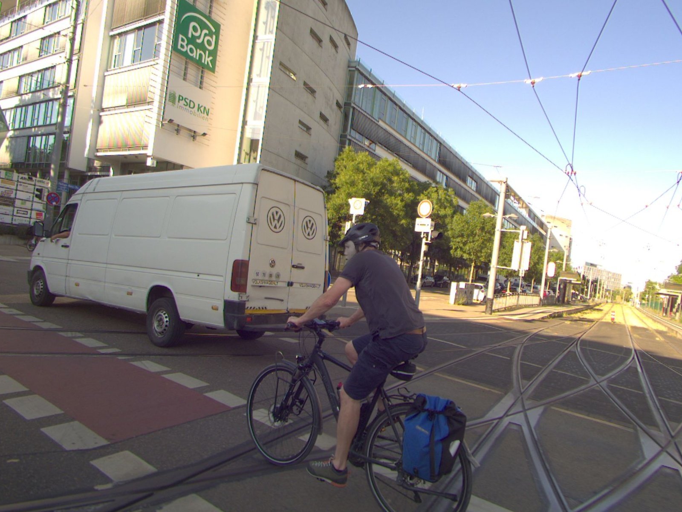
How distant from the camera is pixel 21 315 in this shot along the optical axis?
7.44m

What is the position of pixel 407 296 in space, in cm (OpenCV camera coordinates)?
(39, 23, 245)

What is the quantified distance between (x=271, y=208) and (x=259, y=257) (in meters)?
0.62

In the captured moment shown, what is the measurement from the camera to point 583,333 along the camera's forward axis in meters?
17.4

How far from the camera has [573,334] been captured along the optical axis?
16.4 m

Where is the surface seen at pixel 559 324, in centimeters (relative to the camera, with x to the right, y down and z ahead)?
(1092, 332, 2036)

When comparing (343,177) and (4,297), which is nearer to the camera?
(4,297)

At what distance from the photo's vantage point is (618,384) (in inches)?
295

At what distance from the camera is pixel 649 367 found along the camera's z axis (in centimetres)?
1018

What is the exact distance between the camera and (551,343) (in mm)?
12390

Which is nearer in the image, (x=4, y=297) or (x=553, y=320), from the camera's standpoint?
(x=4, y=297)

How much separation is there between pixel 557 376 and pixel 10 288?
490 inches

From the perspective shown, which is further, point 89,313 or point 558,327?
point 558,327

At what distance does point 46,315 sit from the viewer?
306 inches

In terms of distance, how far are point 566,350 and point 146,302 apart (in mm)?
10820

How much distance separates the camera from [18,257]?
20372 millimetres

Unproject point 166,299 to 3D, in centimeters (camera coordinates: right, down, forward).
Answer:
(-258, 62, 640)

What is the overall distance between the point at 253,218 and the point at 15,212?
28372 mm

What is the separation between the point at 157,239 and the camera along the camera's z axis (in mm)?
6353

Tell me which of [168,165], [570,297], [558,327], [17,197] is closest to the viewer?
[558,327]

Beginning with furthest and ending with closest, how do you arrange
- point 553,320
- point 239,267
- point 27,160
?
point 27,160, point 553,320, point 239,267

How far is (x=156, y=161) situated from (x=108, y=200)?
29.3 m

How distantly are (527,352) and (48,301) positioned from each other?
34.1 ft
